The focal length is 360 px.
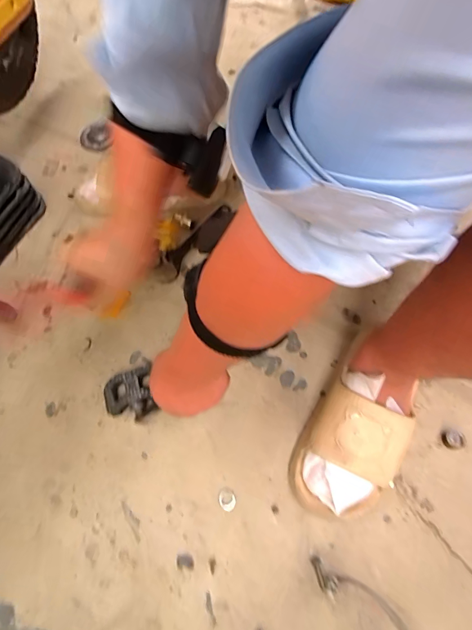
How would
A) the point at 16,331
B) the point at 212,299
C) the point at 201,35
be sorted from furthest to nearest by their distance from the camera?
1. the point at 16,331
2. the point at 201,35
3. the point at 212,299

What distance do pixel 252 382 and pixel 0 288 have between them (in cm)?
47.6

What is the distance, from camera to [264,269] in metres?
0.237

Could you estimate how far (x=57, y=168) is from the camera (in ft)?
2.554

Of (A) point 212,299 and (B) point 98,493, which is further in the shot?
(B) point 98,493

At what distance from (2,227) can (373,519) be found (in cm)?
73.0

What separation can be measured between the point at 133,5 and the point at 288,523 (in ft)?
1.815

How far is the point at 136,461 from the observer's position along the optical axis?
1.639ft

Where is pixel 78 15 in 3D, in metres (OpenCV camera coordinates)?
(-0.474, -0.898, 1.085)

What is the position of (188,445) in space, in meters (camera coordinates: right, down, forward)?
(-0.067, 0.183, 0.509)

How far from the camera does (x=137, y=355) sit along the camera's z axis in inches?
22.50

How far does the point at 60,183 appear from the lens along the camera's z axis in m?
0.756

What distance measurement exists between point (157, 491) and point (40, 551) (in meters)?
0.158

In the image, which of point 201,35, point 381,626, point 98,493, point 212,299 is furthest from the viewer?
point 98,493

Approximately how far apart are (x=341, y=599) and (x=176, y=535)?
0.210m

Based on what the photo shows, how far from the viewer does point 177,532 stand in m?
0.462

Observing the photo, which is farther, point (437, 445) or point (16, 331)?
point (16, 331)

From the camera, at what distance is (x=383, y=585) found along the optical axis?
429 mm

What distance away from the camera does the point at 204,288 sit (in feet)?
0.850

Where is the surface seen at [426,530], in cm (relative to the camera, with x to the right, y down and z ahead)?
(23.8, 26.9, 45.2)

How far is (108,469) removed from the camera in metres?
0.497

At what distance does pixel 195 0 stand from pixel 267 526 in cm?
55.1
